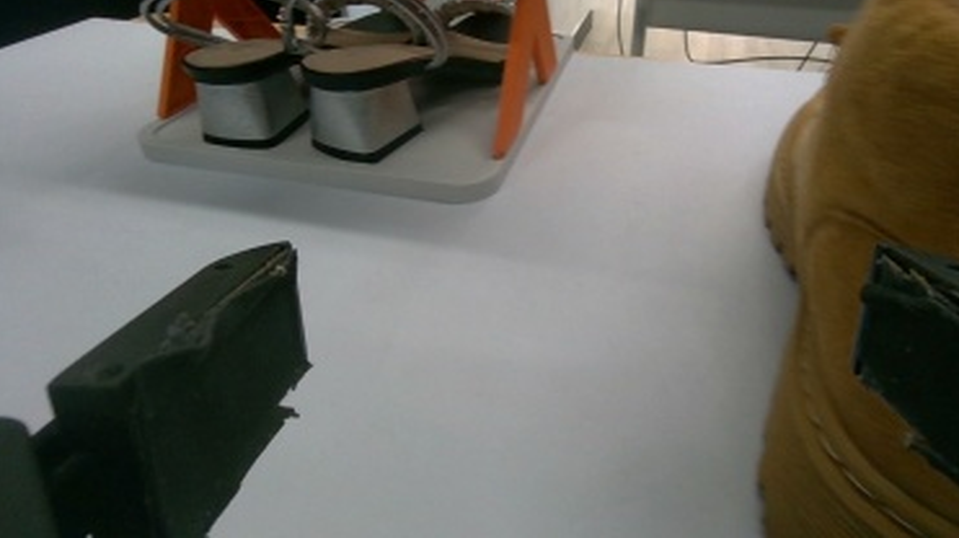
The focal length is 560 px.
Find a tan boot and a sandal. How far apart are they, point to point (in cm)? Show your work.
Tan boot: at (924, 159), depth ≈ 11.5 cm
Sandal: at (365, 117), depth ≈ 30.9 cm
Gap across the image ≈ 17.7 cm
Depth gap = 30.9 - 11.5 = 19.4 cm
Total distance = √(gap across the image² + depth gap²) = √(17.7² + 19.4²) = 26.3 cm
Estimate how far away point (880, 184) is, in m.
0.13
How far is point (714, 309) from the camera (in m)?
0.24
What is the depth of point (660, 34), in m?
2.19
